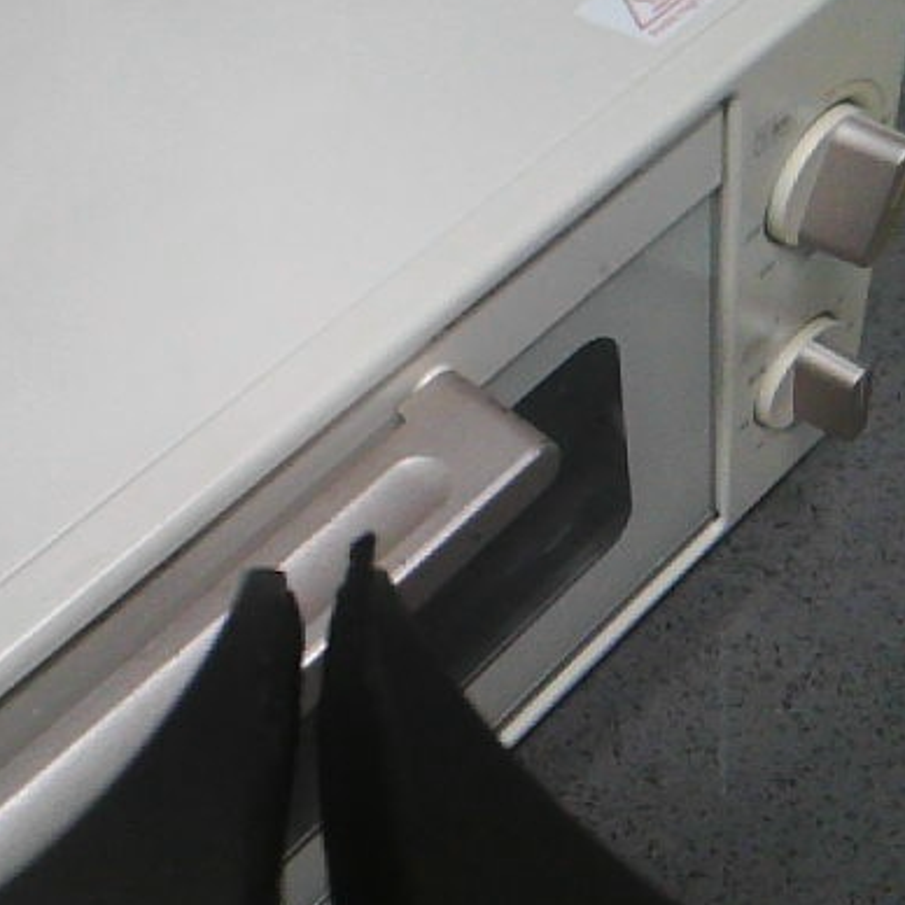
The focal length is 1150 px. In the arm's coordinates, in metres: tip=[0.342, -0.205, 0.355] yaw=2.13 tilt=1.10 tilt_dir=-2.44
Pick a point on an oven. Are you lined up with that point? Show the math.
Oven: pixel (346, 192)
Going straight down, the gripper lands at: (379, 790)
Error right in the image ≈ -0.003 m
Error up in the image ≈ 0.115 m
Image right, in the arm's axes = (cos(yaw), sin(yaw)) = (cos(2.13), sin(2.13)) = (-0.531, 0.848)
Image up, in the arm's axes = (-sin(yaw), cos(yaw)) = (-0.848, -0.531)
Move = error right × image right + error up × image up = -0.003 × (-0.531, 0.848) + 0.115 × (-0.848, -0.531) = (-0.096, -0.064) m
Target = tip + move = (0.342, -0.205) + (-0.096, -0.064) = (0.246, -0.269) m
Distance to move = √((-0.096)² + (-0.064)²) = 0.115 m
Lined up (within 0.02 m)? 0.115 ≥ 0.02, so no
